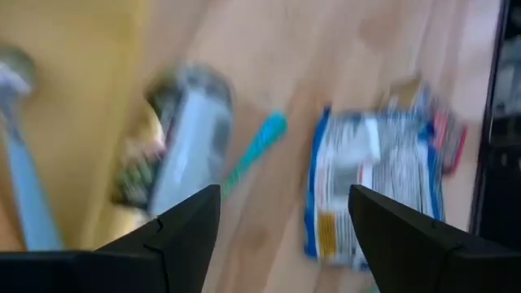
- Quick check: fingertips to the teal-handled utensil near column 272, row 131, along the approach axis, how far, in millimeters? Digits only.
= 123
